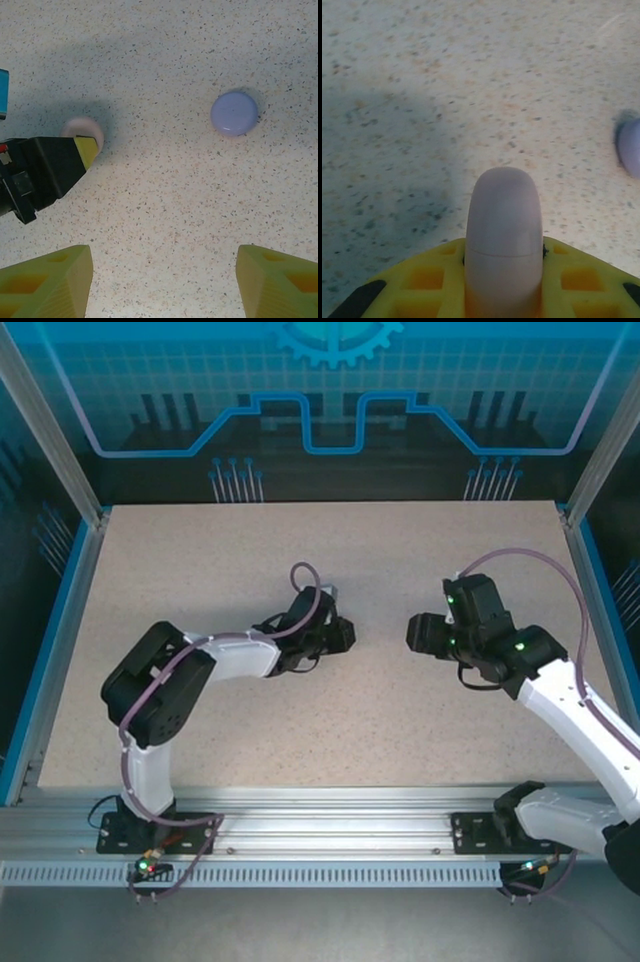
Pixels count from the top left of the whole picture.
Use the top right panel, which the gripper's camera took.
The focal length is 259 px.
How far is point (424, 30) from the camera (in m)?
0.14
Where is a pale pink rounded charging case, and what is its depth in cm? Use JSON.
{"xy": [503, 232], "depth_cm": 6.1}
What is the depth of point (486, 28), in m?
0.16
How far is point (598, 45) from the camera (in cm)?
21.3
